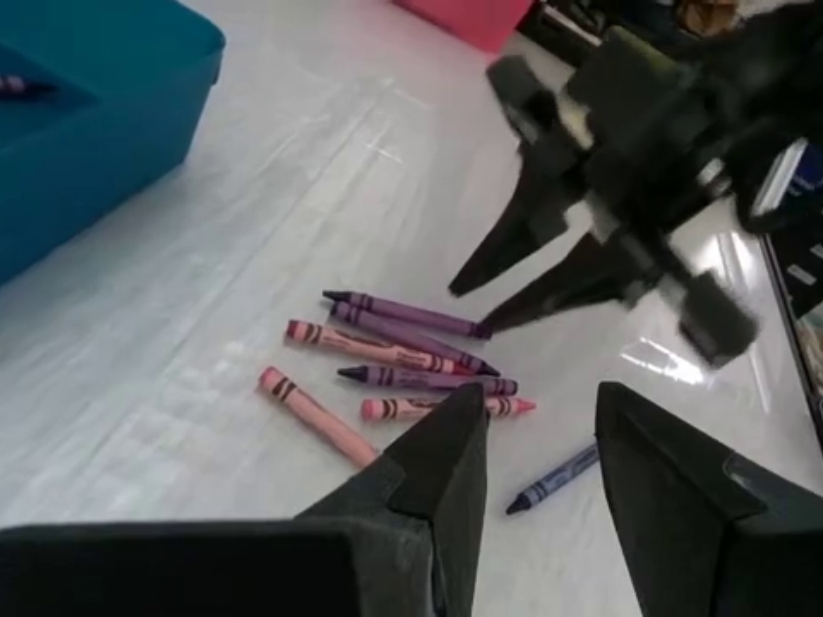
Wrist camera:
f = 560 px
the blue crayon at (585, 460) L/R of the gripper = Right.
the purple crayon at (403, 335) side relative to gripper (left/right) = Left.
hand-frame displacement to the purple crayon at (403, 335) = 53 millimetres left; 47 millimetres down; 159 millimetres forward.
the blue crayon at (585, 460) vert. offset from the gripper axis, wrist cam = 110 millimetres down.
